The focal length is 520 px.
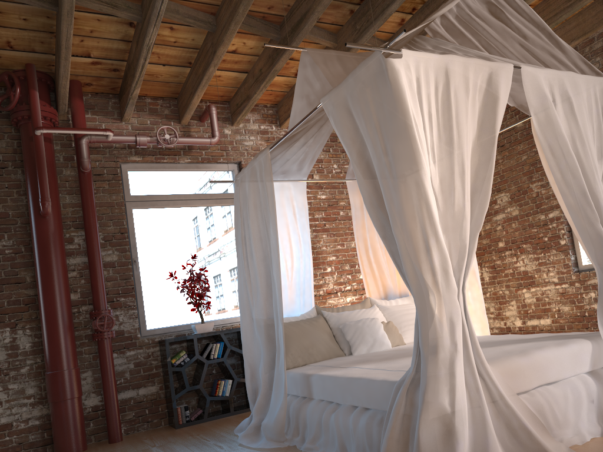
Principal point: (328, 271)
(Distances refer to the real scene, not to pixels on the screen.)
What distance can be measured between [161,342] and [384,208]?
3.19m

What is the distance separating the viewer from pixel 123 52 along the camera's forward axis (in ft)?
15.1

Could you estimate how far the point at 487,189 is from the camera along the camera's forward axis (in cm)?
264

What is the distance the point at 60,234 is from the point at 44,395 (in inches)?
56.8

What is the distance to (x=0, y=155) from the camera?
4730 millimetres

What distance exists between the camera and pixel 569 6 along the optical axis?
4.71m

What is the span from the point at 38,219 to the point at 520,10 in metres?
4.10

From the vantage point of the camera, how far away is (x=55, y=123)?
15.6 feet

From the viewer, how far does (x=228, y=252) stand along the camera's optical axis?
5733 millimetres

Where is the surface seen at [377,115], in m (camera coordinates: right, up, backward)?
(0.25, 0.77, -2.59)

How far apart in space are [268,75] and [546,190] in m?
3.30

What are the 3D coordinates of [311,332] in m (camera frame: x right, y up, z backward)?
(-0.12, -0.50, -4.24)

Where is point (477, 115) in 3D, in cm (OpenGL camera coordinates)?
(80, 82, -276)

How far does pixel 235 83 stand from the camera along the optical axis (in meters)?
5.47

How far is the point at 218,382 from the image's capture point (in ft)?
16.8

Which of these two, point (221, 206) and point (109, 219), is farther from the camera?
point (221, 206)

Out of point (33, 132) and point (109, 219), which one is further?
point (109, 219)

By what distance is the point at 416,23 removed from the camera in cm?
478

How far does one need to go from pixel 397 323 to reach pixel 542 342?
158 cm

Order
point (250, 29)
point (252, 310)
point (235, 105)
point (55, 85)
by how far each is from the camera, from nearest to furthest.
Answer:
1. point (252, 310)
2. point (250, 29)
3. point (55, 85)
4. point (235, 105)

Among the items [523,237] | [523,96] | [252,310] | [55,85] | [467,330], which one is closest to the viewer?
[467,330]

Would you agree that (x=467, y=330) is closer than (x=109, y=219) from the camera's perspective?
Yes

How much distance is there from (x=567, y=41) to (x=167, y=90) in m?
4.18
